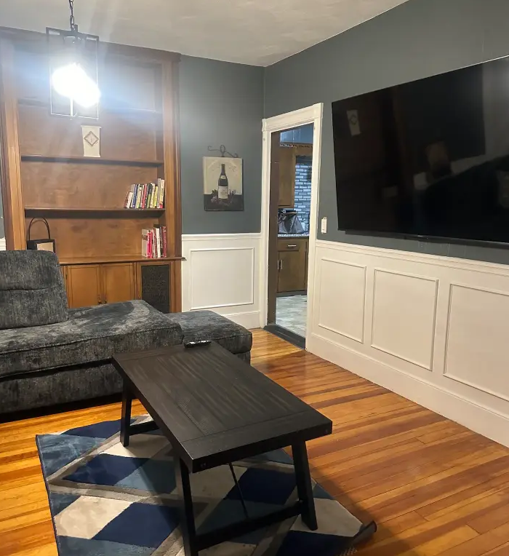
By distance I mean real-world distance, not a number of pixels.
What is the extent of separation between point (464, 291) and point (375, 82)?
1.56 meters

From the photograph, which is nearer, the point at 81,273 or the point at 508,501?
the point at 508,501

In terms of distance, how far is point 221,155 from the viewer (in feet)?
15.0

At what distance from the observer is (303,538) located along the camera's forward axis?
1878mm

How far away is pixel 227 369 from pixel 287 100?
293 centimetres

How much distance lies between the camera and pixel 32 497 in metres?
2.13

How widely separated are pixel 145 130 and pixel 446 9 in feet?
8.57

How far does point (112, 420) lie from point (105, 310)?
89 cm

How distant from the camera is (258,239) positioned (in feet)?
16.1

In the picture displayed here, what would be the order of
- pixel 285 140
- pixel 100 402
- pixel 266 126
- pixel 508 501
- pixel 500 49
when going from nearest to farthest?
pixel 508 501
pixel 500 49
pixel 100 402
pixel 266 126
pixel 285 140

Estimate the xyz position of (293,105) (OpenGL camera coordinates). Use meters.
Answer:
(0.34, 1.50, -4.28)

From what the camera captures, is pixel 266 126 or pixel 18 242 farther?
pixel 266 126

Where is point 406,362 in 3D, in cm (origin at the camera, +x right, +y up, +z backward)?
(101, -56, -329)

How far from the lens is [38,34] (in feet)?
12.2

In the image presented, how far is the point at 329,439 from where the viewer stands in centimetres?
268

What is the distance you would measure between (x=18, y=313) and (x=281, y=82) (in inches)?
116

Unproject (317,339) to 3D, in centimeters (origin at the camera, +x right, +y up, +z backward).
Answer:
(53, -52, -417)

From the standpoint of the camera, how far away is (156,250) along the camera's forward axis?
173 inches

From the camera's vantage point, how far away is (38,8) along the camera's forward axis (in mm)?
3246

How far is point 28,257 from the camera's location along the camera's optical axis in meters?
3.25

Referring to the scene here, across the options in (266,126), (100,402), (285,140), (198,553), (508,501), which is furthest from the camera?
(285,140)

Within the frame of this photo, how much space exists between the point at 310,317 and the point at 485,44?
93.8 inches

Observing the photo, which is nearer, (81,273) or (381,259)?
(381,259)
